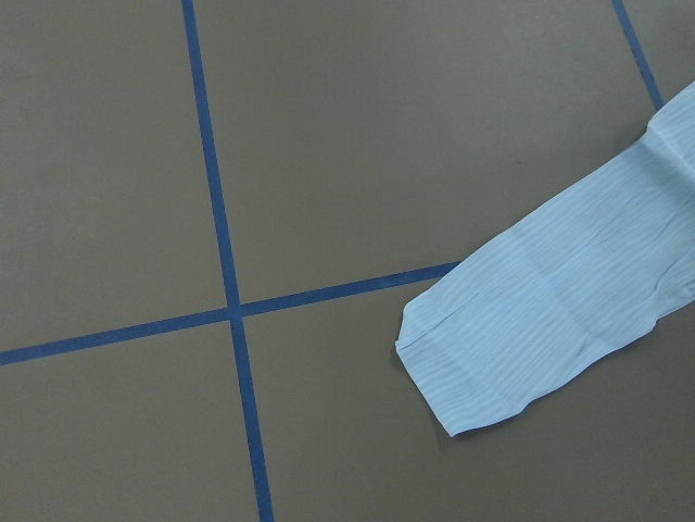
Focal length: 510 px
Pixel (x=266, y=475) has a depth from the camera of 367 millimetres.
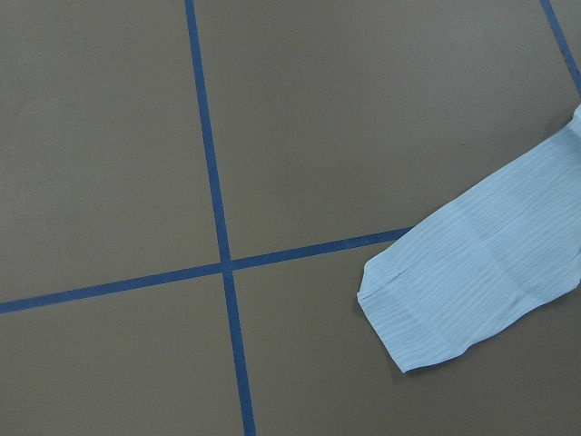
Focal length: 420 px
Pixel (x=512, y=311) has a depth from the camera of 390 millimetres.
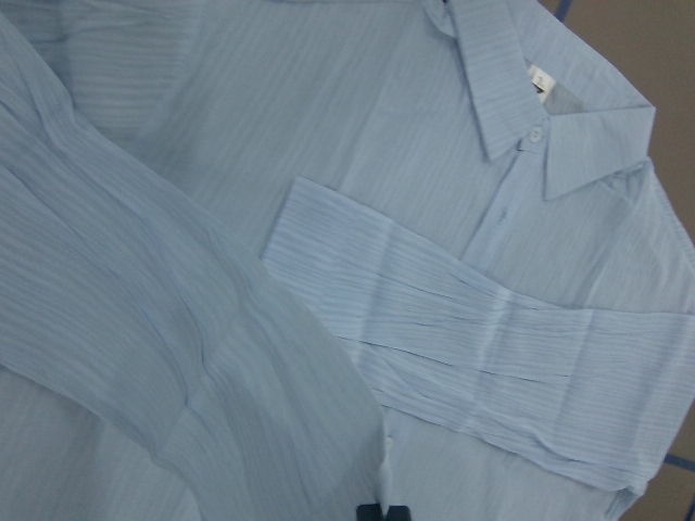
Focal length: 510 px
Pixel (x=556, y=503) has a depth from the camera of 448 millimetres.
